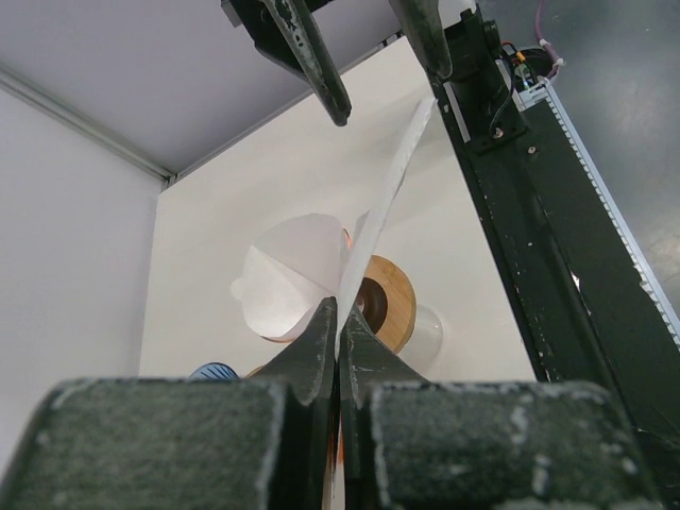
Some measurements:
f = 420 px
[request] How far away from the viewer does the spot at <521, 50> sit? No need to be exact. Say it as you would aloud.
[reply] Sixty centimetres
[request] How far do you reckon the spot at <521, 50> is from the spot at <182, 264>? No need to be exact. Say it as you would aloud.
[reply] Seventy-three centimetres
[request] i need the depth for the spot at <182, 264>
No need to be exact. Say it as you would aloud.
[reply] Eighty-seven centimetres
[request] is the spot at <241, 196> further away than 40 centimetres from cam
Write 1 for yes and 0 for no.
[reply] 1
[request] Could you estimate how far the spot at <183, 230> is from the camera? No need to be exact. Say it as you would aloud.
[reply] Ninety-two centimetres
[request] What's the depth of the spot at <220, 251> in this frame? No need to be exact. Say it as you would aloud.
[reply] Eighty-two centimetres
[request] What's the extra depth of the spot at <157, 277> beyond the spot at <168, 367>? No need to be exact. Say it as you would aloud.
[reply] Thirteen centimetres
